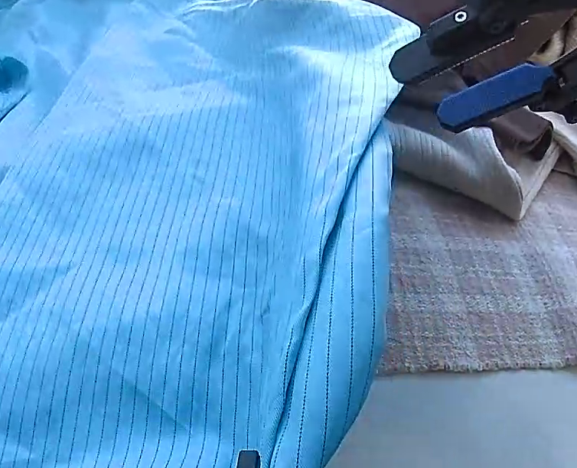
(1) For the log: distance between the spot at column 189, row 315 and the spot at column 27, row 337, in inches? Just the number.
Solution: 2.6
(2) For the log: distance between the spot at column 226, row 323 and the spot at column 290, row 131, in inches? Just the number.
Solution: 4.9
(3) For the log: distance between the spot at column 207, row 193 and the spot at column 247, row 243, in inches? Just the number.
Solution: 1.5
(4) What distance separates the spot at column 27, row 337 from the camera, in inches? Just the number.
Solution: 6.4
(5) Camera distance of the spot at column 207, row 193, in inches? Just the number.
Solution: 9.1
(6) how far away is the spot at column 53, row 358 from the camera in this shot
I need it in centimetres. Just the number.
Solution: 15.7
